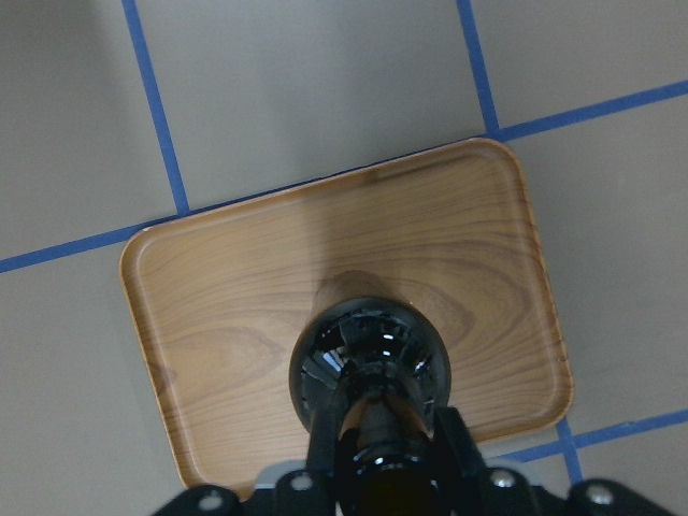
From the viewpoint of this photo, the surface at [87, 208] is 387 millimetres away.
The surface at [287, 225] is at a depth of 380 millimetres.
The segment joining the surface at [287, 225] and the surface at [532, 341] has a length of 206 millimetres.
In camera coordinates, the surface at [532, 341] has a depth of 377 millimetres.
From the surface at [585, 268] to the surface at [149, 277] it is 333 millimetres.
